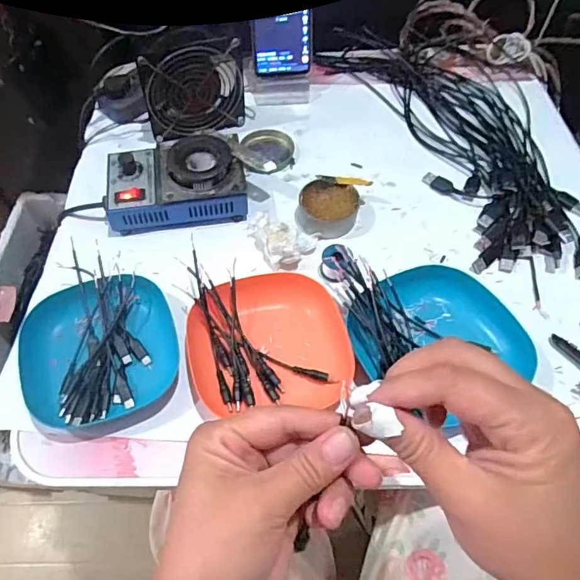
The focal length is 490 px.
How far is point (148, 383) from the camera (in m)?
0.434
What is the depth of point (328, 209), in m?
0.515
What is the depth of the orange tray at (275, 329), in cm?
45.1
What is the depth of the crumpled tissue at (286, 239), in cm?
51.0
